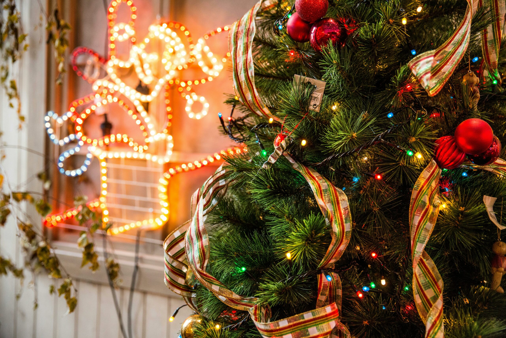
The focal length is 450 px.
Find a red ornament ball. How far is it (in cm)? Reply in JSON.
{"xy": [328, 33], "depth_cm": 73.6}
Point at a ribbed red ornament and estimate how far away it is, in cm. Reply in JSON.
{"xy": [448, 153], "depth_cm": 67.1}
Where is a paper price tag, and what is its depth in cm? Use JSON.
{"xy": [314, 93], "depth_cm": 72.6}
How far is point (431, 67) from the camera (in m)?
0.595
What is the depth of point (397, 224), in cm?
74.9
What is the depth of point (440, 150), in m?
0.677
